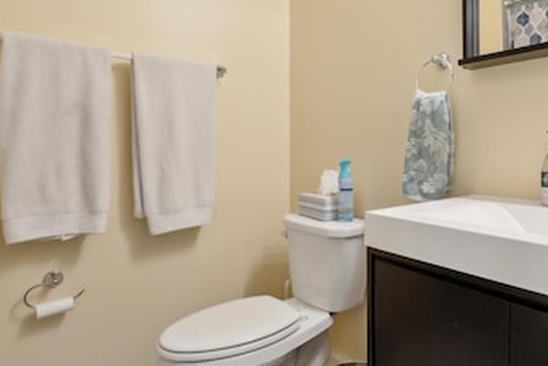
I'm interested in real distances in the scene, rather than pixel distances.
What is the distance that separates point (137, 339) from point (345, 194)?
1.00 meters

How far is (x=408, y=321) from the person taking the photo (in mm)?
883

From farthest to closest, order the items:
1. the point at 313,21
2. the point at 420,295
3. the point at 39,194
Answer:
the point at 313,21
the point at 39,194
the point at 420,295

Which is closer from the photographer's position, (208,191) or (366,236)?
(366,236)

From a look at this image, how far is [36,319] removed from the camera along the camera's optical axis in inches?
63.6

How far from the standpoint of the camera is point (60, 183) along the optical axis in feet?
5.04

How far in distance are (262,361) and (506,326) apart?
0.77 m

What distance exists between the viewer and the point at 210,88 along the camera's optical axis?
1.75m

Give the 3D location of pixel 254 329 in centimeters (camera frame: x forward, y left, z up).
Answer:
(129, 3, -43)

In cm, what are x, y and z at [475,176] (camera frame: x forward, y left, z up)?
(114, -63, 2)

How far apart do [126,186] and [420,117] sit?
45.3 inches

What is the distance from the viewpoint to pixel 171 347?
1253 mm

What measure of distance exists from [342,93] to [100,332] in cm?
129

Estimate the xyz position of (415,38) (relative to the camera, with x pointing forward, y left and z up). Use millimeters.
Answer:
(1308, -507, 518)

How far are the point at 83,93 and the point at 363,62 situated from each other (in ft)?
3.28

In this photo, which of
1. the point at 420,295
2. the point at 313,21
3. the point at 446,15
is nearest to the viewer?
the point at 420,295

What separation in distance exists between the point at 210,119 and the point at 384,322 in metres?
1.13

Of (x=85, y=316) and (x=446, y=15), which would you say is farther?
(x=85, y=316)

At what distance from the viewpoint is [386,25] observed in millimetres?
1425

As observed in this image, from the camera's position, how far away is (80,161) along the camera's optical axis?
156 centimetres

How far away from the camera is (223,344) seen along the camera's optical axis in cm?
123

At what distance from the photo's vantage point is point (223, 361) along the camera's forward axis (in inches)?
47.9
